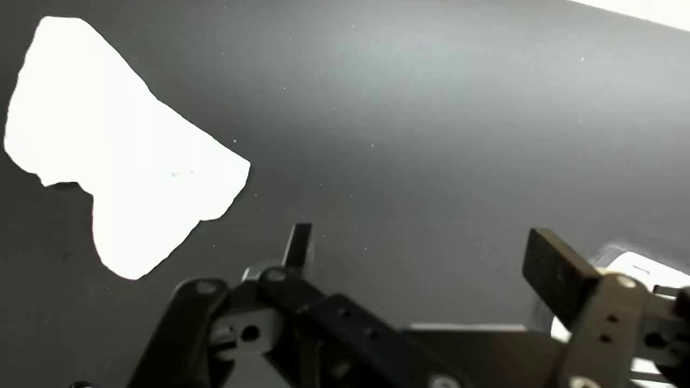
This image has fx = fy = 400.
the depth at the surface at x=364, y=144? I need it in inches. 16.7 in.
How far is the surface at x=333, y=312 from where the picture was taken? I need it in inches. 3.6 in.
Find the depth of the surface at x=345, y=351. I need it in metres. 0.082 m.
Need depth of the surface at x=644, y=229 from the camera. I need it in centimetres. 48.0 cm.
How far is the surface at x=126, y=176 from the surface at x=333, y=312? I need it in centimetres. 38.4 cm.
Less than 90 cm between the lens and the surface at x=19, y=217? Yep.
